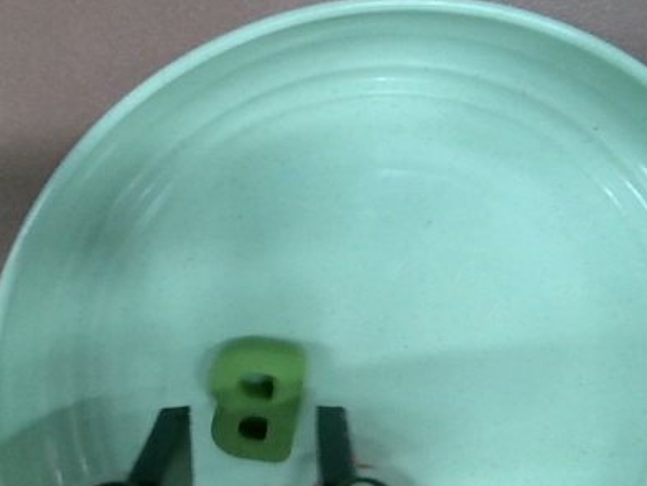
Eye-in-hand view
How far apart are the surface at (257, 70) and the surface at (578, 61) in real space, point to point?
7.3 cm.
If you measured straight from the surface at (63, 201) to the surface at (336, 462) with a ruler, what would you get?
8.6 cm.
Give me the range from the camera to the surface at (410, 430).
17.7 cm.
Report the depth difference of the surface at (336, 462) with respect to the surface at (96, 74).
-2.6 cm.
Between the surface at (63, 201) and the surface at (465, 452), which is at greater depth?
The surface at (465, 452).
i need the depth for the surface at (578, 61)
14.4 cm.
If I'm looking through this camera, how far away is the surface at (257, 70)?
14.8 cm.
